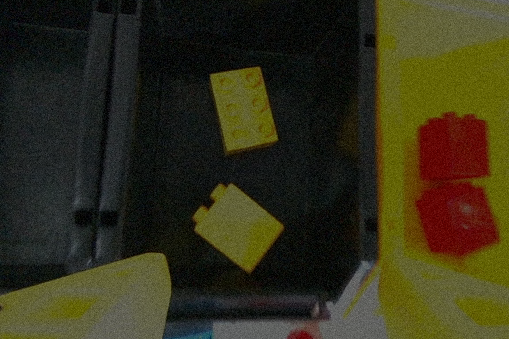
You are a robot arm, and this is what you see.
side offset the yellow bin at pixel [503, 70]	15.1cm right
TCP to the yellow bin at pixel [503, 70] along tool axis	16.5cm
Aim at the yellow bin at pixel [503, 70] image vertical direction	up
